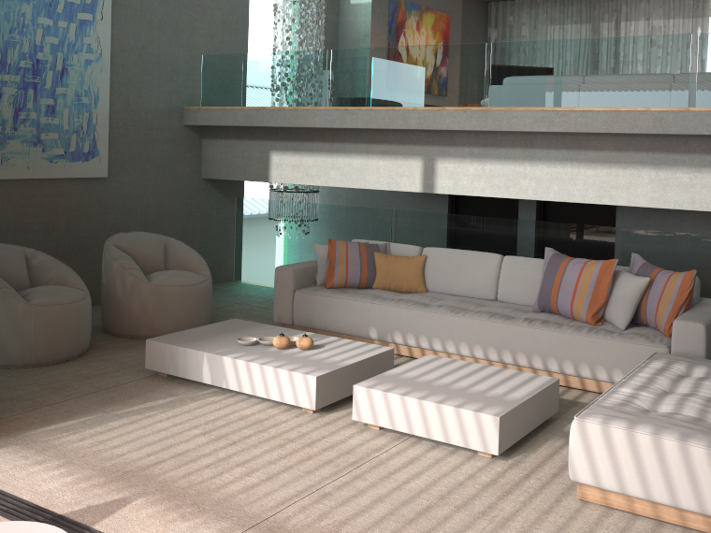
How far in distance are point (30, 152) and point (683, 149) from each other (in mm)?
5448

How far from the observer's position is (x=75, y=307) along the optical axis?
607 cm

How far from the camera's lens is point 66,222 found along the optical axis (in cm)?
767

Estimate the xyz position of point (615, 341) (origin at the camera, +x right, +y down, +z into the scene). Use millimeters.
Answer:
(1709, 490, 5518)

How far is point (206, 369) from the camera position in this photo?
17.9 ft

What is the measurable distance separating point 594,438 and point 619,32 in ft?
36.5

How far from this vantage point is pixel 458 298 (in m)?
6.84

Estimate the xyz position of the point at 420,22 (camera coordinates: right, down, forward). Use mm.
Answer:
(937, -3503, 11602)

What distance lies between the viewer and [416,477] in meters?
4.20

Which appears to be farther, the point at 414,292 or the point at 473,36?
the point at 473,36

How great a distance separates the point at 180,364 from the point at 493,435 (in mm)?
2238

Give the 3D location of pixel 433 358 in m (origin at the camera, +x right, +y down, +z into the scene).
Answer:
(0.51, 0.59, 5.47)

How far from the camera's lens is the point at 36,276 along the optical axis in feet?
21.0

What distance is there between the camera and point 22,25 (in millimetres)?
6963

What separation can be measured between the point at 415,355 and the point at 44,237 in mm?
3554

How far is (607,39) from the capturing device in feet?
20.9

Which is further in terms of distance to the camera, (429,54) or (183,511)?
(429,54)

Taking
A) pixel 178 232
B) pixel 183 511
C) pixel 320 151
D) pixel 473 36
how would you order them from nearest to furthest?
pixel 183 511
pixel 320 151
pixel 178 232
pixel 473 36

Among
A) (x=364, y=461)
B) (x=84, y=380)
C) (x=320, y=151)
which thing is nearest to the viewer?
(x=364, y=461)

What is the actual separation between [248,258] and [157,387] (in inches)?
158

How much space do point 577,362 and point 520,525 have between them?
215 centimetres

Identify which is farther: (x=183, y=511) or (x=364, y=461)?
(x=364, y=461)

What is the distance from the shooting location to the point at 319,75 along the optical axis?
7940 millimetres
